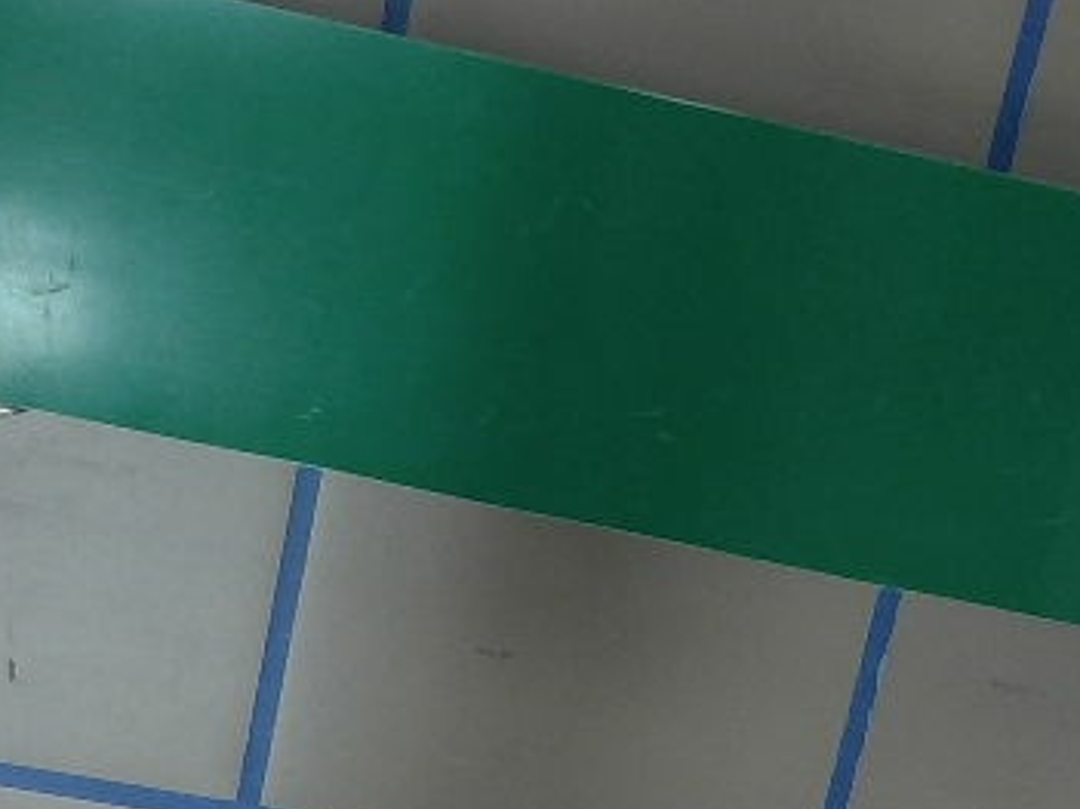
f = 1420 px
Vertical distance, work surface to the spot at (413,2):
0.0 in
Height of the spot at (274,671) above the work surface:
0.0 in
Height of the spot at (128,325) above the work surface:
2.8 in
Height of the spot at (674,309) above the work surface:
2.9 in
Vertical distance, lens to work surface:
22.0 in
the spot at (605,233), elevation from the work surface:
2.8 in
